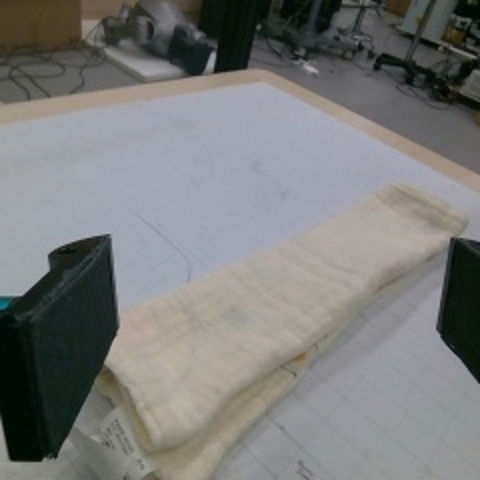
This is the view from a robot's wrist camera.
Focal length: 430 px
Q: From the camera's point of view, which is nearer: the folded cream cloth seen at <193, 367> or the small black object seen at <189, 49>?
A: The folded cream cloth.
